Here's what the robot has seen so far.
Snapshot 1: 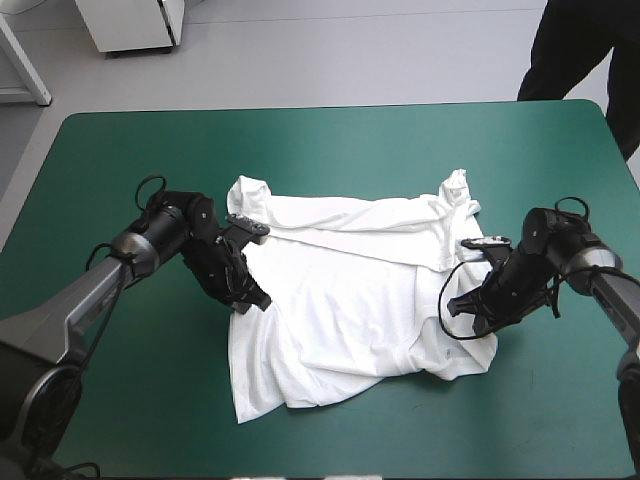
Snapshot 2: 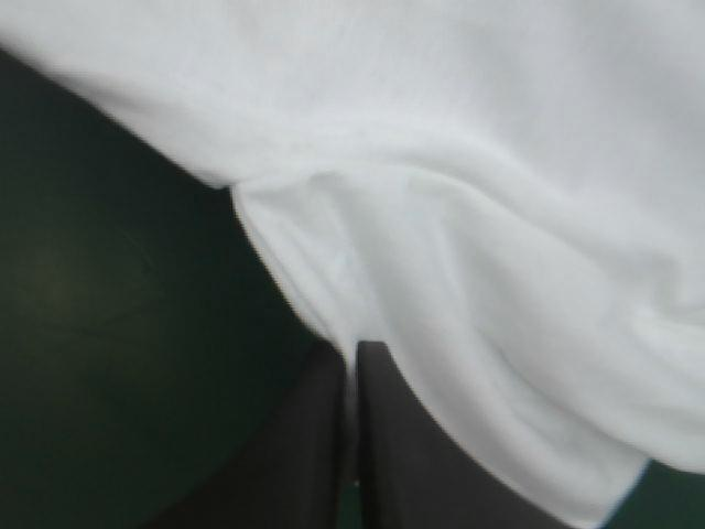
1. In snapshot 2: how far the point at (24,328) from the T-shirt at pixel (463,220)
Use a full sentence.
The Euclidean distance from the point at (24,328) to the T-shirt at pixel (463,220) measures 0.126 metres.
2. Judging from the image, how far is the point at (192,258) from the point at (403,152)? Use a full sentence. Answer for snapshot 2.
The point at (192,258) and the point at (403,152) are 0.066 metres apart.
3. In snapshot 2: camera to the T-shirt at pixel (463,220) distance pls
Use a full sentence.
The estimated depth of the T-shirt at pixel (463,220) from the camera is 0.160 metres.
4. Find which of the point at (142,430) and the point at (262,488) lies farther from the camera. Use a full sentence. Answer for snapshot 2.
Out of the point at (142,430) and the point at (262,488), the one further from the camera is the point at (142,430).
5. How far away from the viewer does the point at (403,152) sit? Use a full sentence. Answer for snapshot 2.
The estimated depth of the point at (403,152) from the camera is 0.151 metres.
